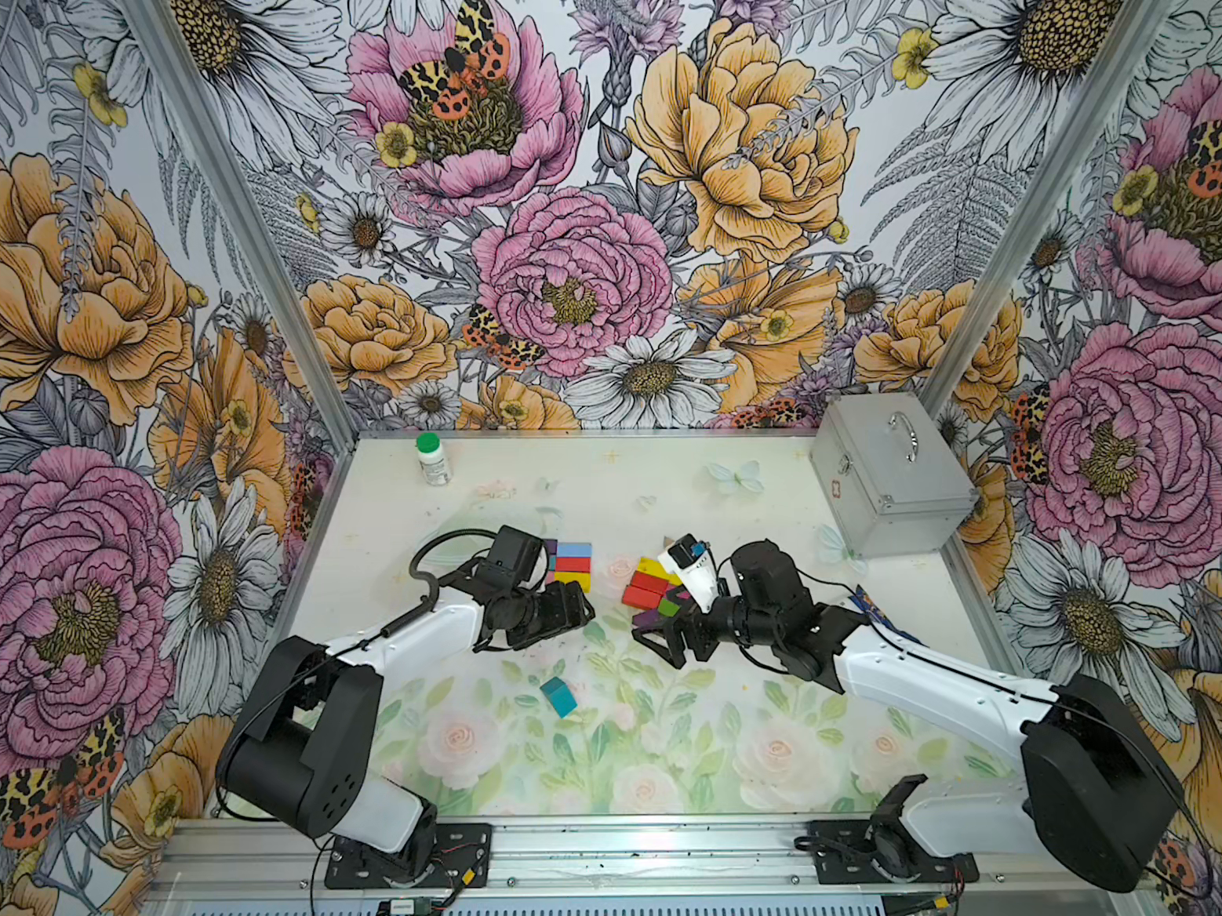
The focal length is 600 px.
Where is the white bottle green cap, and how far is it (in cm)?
(435, 468), 110.8 cm
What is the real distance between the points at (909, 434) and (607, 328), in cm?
54.4
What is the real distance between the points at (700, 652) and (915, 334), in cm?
76.8
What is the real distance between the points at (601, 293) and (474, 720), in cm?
71.8
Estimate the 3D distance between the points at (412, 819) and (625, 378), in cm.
82.1
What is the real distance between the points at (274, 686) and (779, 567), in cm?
48.5
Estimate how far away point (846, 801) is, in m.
0.80
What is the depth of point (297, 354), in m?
1.08
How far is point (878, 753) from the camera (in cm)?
83.9
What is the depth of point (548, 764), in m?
0.83
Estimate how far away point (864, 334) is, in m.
1.10
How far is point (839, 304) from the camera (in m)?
1.05
